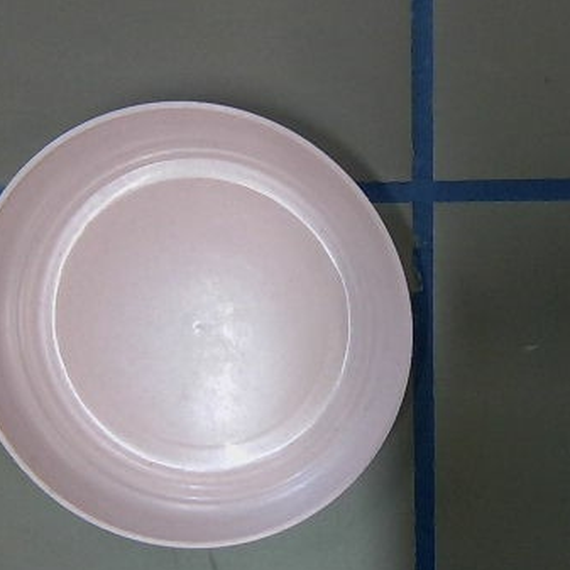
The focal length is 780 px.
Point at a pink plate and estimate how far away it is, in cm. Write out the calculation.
Pixel: (186, 306)
Edges: (187, 104), (187, 545)
Size in pixels = 545 - 104 = 441 px
Real size ≈ 20.3 cm
Depth = focal length · real size / size in pixels = 780 · 20.3 / 441 = 35.9 cm
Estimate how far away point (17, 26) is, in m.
0.356
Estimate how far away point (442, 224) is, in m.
0.368
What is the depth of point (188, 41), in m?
0.358
